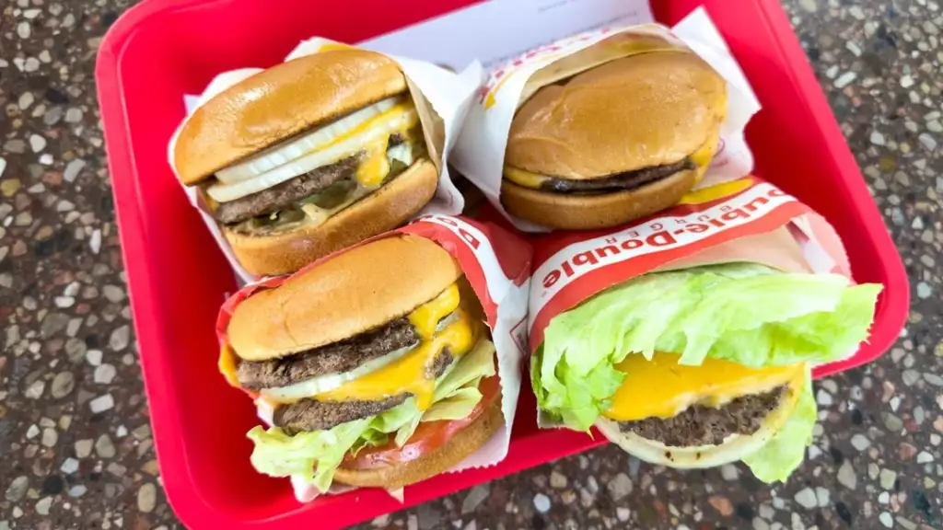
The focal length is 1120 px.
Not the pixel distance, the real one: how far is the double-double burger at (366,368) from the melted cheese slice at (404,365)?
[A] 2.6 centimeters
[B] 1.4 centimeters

B

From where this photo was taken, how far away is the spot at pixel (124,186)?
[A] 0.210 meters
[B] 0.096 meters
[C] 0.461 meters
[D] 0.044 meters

C

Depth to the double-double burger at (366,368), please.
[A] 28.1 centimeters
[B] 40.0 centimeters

B

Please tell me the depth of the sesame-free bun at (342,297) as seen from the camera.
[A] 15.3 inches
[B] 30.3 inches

A

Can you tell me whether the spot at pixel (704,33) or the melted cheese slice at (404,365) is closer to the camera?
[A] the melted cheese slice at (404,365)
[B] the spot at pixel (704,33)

A

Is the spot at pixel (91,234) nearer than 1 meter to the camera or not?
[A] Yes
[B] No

A

